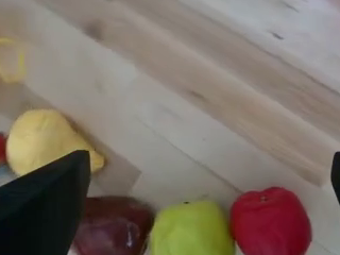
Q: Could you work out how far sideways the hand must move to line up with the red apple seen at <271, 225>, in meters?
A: 0.059 m right
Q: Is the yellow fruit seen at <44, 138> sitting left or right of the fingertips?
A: left
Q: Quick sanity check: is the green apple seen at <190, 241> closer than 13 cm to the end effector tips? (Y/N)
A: N
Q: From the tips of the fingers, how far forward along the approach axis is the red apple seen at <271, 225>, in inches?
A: approx. 4.6 in
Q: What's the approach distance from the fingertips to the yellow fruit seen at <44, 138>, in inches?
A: approx. 7.4 in
